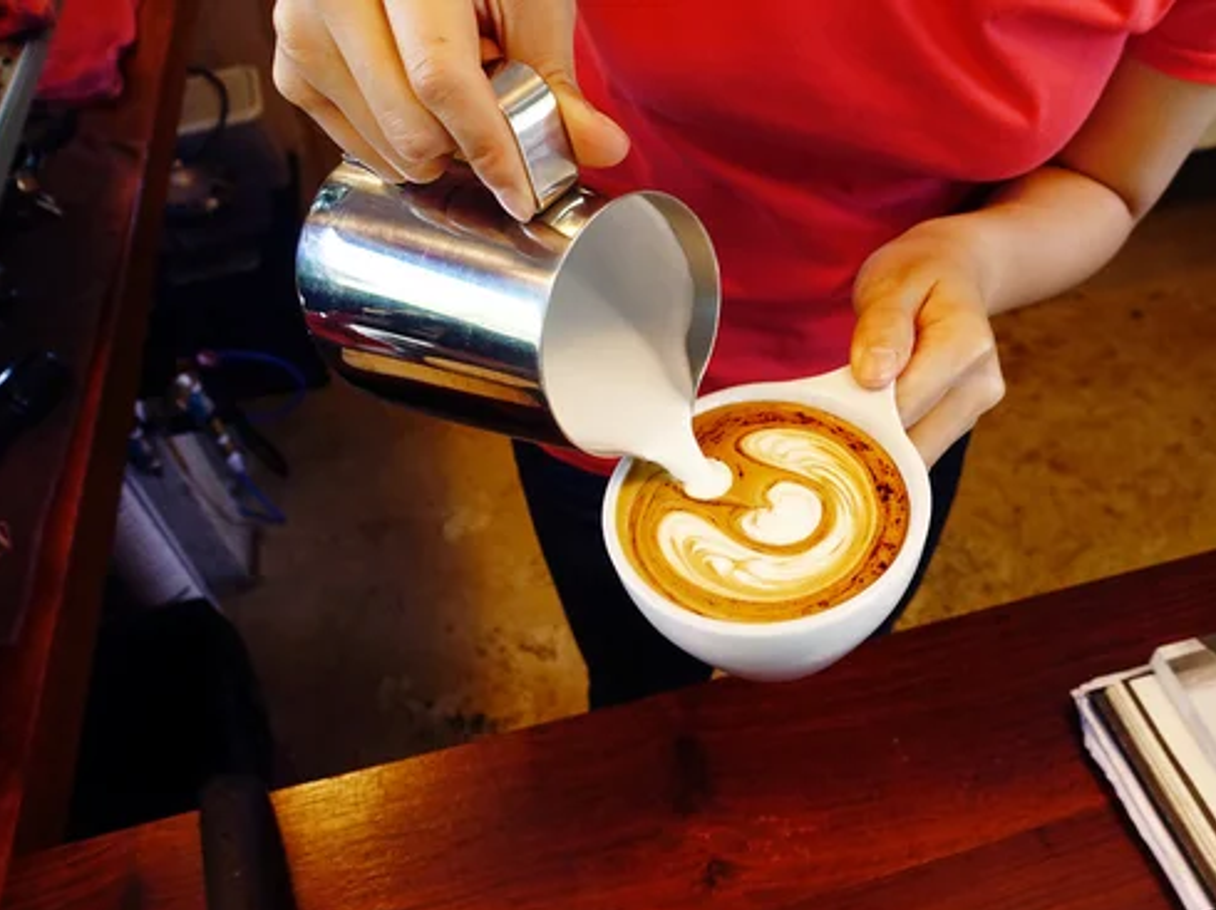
**Question:** How much jaw opening does the white coffee cup require? (Unit: centimetres)
**Answer:** 10.0cm.

**Question:** what's the real distance the stainless steel milk pitcher near (x=502, y=286) to the white coffee cup near (x=817, y=628)
(Unit: centimetres)
**Answer:** 13.7cm.

**Question:** Before I do anything, I need to know how wide the stainless steel milk pitcher is. (Unit: centimetres)
**Answer:** 10.7cm.

